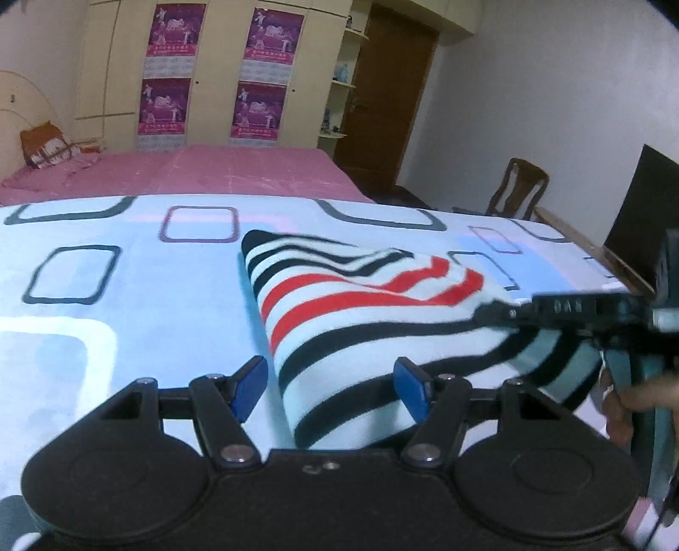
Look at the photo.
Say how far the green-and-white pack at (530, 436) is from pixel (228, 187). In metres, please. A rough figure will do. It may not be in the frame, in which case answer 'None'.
None
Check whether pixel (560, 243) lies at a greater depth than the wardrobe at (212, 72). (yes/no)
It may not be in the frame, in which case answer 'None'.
no
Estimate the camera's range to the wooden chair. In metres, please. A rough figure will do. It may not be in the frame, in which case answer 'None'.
2.1 m
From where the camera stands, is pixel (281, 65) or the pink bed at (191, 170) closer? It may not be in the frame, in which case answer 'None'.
the pink bed at (191, 170)
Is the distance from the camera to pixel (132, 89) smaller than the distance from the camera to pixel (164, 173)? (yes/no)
no
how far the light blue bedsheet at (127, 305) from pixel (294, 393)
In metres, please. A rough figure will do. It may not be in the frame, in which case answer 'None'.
0.2 m
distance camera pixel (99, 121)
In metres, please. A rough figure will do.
1.7 m
